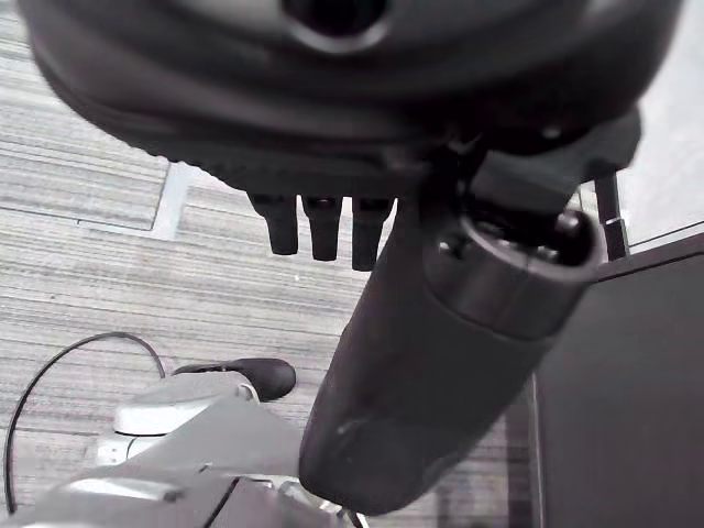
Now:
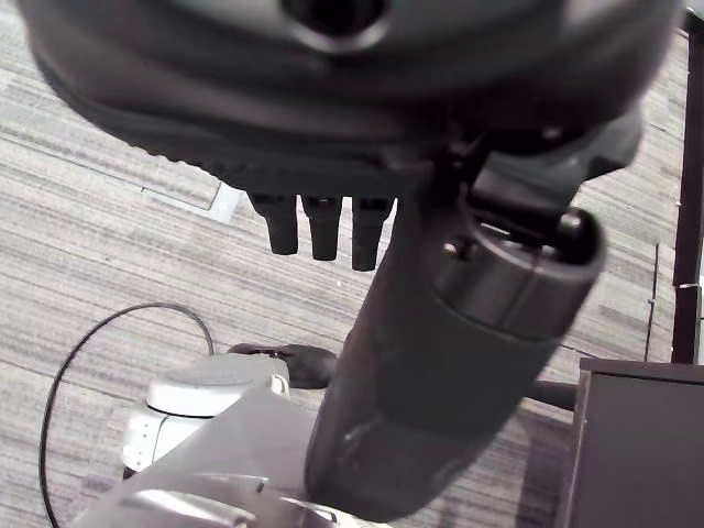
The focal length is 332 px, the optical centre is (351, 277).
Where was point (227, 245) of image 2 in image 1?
moved
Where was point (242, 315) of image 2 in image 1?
moved
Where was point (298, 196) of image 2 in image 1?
on the gripper
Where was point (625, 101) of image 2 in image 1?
on the gripper
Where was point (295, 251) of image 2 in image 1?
on the gripper
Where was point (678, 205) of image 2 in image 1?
out of view
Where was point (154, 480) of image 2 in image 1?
hidden
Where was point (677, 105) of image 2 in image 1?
out of view
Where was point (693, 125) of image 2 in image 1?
out of view
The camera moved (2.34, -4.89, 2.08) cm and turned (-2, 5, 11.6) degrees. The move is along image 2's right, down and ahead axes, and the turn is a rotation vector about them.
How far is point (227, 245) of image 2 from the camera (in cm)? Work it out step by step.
Match in image 1: it moved, so can't triangulate
Estimated depth ≈ 6.1 cm
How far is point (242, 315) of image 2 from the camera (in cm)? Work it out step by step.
Match in image 1: it moved, so can't triangulate
Estimated depth ≈ 6.7 cm
